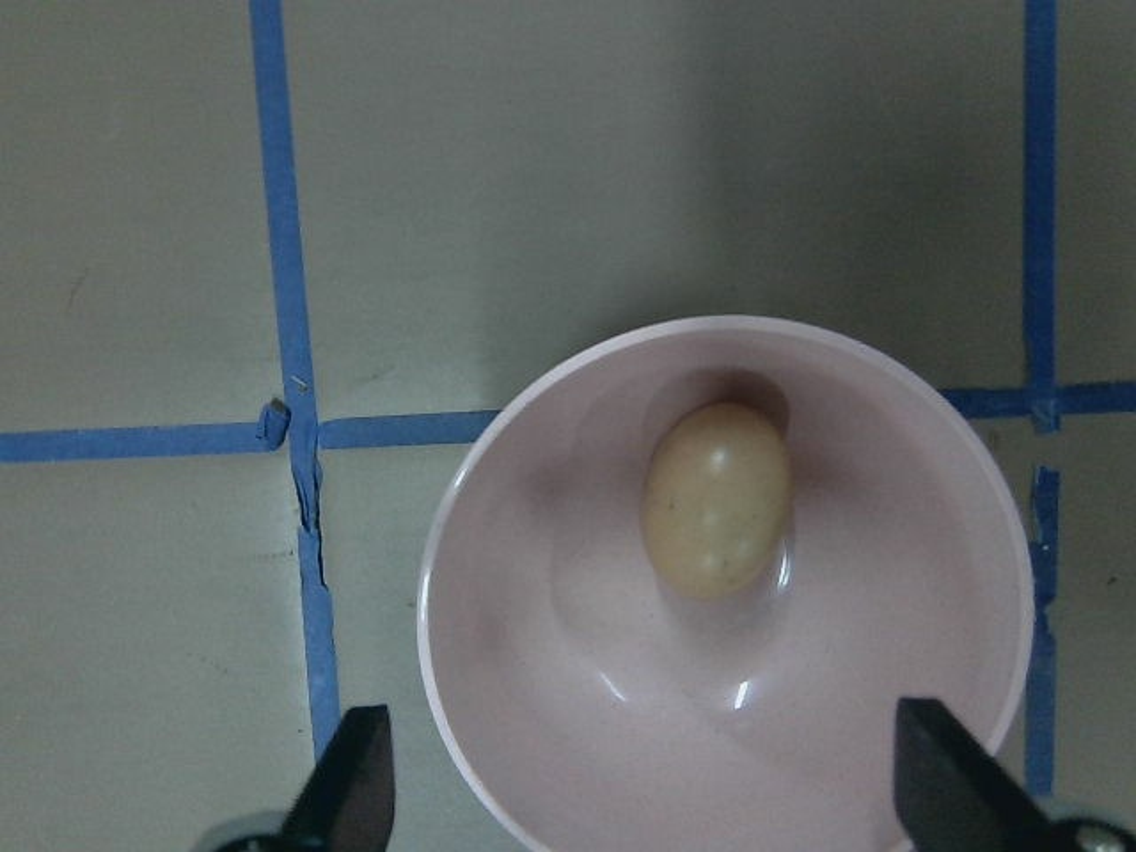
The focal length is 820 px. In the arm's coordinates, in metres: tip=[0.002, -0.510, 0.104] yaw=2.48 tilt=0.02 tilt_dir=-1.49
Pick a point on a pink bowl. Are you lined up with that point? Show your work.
Pink bowl: pixel (616, 714)
Going straight down, the gripper lands at: (616, 582)
Error right in the image ≈ -0.001 m
Error up in the image ≈ -0.038 m
Image right, in the arm's axes = (cos(yaw), sin(yaw)) = (cos(2.48), sin(2.48)) = (-0.789, 0.614)
Image up, in the arm's axes = (-sin(yaw), cos(yaw)) = (-0.614, -0.789)
Move = error right * image right + error up * image up = -0.001 * (-0.789, 0.614) + (-0.038) * (-0.614, -0.789) = (0.024, 0.029) m
New position = tip + move = (0.002, -0.510) + (0.024, 0.029) = (0.026, -0.481) m
Length of the move = sqrt(0.024^2 + 0.029^2) = 0.038 m
Lined up (within 0.02 m)? 0.038 >= 0.02, so no
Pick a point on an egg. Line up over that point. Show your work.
Egg: pixel (719, 480)
Going straight down, the gripper lands at: (616, 582)
Error right in the image ≈ 0.027 m
Error up in the image ≈ 0.037 m
Image right, in the arm's axes = (cos(yaw), sin(yaw)) = (cos(2.48), sin(2.48)) = (-0.789, 0.614)
Image up, in the arm's axes = (-sin(yaw), cos(yaw)) = (-0.614, -0.789)
Move = error right * image right + error up * image up = 0.027 * (-0.789, 0.614) + 0.037 * (-0.614, -0.789) = (-0.044, -0.013) m
New position = tip + move = (0.002, -0.510) + (-0.044, -0.013) = (-0.042, -0.523) m
Length of the move = sqrt((-0.044)^2 + (-0.013)^2) = 0.046 m
Lined up before the move (within 0.02 m)? 0.046 >= 0.02, so no
